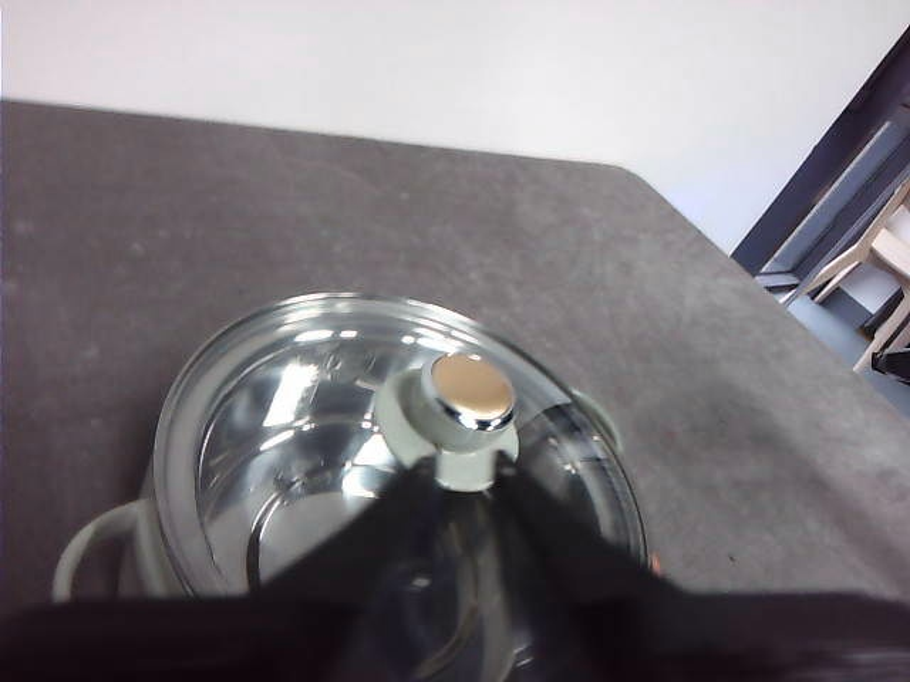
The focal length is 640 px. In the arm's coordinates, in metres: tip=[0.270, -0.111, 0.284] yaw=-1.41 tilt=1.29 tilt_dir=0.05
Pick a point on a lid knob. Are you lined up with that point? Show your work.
Lid knob: pixel (458, 405)
Going straight down, the gripper lands: below the picture
Offset right in the picture ≈ 0.029 m
Offset up in the picture ≈ 0.111 m
Picture right, in the arm's axes = (cos(yaw), sin(yaw)) = (cos(-1.41), sin(-1.41)) = (0.160, -0.987)
Picture up, in the arm's axes = (-sin(yaw), cos(yaw)) = (0.987, 0.160)
Move = offset right · picture right + offset up · picture up = 0.029 · (0.160, -0.987) + 0.111 · (0.987, 0.160) = (0.114, -0.011) m
Goal = tip + move = (0.270, -0.111) + (0.114, -0.011) = (0.384, -0.122) m
Distance to move = √(0.114² + (-0.011)²) = 0.115 m
Lined up (within 0.02 m)? 0.115 ≥ 0.02, so no
